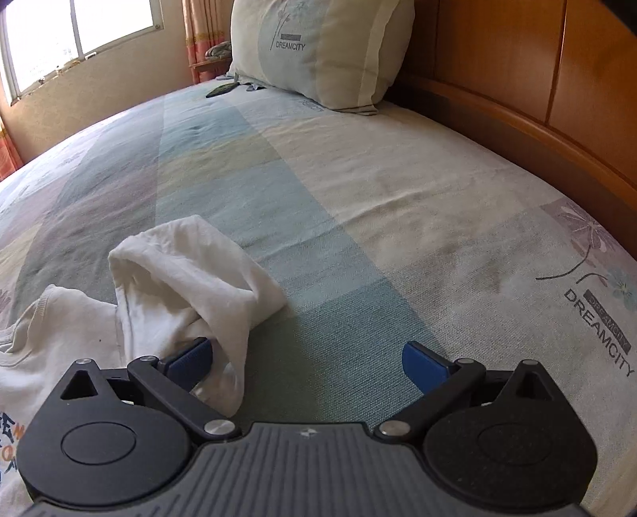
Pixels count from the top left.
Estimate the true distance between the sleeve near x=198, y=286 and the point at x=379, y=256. About 14.5 cm, straight-line.
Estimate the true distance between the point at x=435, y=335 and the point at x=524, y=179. About 30.2 cm, straight-line.
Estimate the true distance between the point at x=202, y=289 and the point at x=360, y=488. About 12.4 cm, straight-line.
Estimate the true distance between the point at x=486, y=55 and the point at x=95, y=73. About 242.1 cm, straight-line.
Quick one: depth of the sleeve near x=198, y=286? 14.5 cm, roughly.
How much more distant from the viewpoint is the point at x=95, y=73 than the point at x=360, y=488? My estimate is 133.6 cm.
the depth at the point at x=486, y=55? It's 31.9 cm away.
